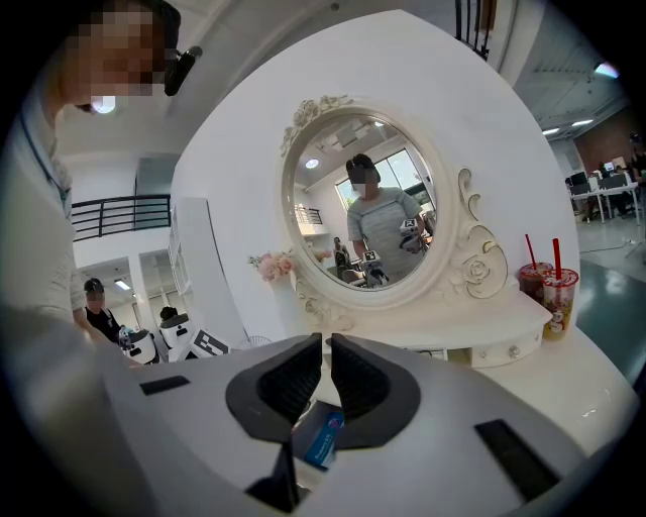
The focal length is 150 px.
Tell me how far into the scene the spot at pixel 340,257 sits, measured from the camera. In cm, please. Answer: ~50.7 cm
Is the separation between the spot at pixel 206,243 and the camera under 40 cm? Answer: no
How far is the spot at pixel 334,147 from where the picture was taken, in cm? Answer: ~44.5 cm
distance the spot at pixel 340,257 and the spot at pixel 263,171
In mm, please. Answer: ~515 mm
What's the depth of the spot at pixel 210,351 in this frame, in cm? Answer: ~15.2 cm
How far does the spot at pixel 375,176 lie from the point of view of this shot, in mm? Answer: ~404 mm
